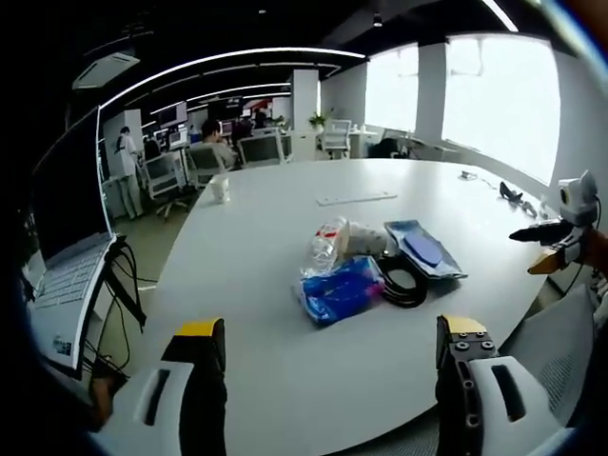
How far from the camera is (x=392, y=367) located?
197mm

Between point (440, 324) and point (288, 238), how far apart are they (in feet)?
1.30

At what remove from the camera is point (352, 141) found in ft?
10.83

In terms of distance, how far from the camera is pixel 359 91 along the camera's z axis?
3835 millimetres

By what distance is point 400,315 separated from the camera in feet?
0.88

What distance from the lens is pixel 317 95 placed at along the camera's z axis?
4777 millimetres

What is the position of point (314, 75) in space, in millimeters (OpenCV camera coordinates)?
(166, -4280, 4465)

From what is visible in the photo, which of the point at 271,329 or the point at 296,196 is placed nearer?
the point at 271,329

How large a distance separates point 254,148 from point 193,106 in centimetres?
502.9

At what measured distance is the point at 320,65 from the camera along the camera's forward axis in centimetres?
410.1

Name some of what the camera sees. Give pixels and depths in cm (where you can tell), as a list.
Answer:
- crumpled clear bottle [328,243]
- blue crinkled packet [340,290]: 30.4 cm
- white table [285,220]: 54.1 cm
- laptop [70,247]
- black cable coil [403,283]
- white cup [221,186]: 64.6 cm

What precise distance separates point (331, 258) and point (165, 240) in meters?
2.25

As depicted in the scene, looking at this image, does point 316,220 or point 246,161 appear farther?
point 246,161

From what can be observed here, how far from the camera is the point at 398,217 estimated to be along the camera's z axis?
53.2 cm

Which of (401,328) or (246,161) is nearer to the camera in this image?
(401,328)

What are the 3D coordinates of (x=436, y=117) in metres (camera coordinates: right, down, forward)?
(1.866, -1.648, 2.132)

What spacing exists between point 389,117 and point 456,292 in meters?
3.95

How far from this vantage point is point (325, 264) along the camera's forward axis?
0.37m
